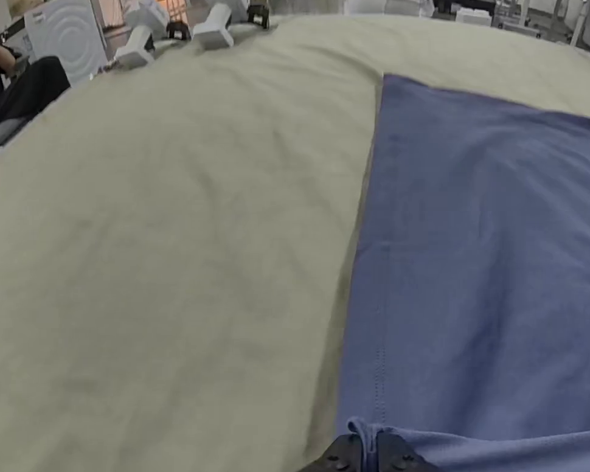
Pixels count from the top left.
Distance from point (437, 256) to point (237, 143)?
[A] 0.230 m
[B] 0.141 m
[C] 0.375 m
[D] 0.612 m
A
Can you estimate how far point (118, 253) is from point (388, 351)?
[A] 0.123 m
[B] 0.391 m
[C] 0.219 m
C
For this image, determine the depth of point (160, 402).
[A] 0.110 m
[B] 0.071 m
[C] 0.046 m
[D] 0.170 m
D
Who's farther from the camera here, point (118, 253) or point (388, 351)?
[A] point (388, 351)
[B] point (118, 253)
B
Is point (237, 143) nearer to the point the photo was taken from than point (83, 277)?
[A] Yes
[B] No
B
If I'm looking through this camera, how far away is point (437, 256)?
[A] 0.141 m
[B] 0.096 m
[C] 0.207 m
[D] 0.065 m
C
